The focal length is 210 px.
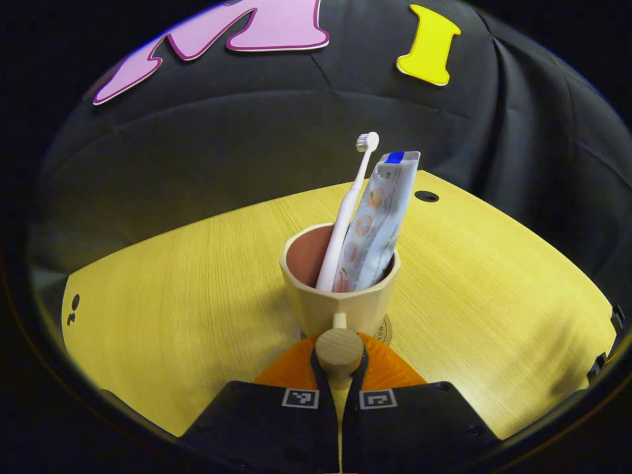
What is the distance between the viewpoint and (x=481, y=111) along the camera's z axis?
35.6 centimetres

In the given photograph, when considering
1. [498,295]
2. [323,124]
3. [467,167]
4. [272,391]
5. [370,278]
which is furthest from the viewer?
[467,167]

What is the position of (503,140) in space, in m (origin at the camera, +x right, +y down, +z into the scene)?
(0.552, -0.346, 0.377)

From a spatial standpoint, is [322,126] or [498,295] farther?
[322,126]

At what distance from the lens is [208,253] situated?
28.8cm

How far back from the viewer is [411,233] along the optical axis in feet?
0.964

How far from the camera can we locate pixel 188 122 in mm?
220

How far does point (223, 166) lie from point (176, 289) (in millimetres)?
221

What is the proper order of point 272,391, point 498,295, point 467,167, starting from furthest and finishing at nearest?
point 467,167 → point 498,295 → point 272,391

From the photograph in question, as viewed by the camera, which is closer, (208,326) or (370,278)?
(370,278)

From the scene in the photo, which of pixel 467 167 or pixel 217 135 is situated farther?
pixel 467 167

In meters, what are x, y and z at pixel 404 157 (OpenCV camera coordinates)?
(0.058, -0.061, 0.123)

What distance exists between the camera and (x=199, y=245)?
305 millimetres

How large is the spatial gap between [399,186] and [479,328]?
0.625ft

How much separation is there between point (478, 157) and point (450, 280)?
0.566m

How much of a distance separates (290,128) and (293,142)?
30mm

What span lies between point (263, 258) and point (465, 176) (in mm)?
656

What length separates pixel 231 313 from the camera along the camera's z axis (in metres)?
0.203

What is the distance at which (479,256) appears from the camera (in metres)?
0.238

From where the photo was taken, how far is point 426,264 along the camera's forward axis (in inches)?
9.40

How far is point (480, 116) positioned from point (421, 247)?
54.0 centimetres

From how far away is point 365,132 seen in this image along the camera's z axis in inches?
13.76

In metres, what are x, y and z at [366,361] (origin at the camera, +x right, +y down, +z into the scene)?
(0.025, 0.077, 0.093)
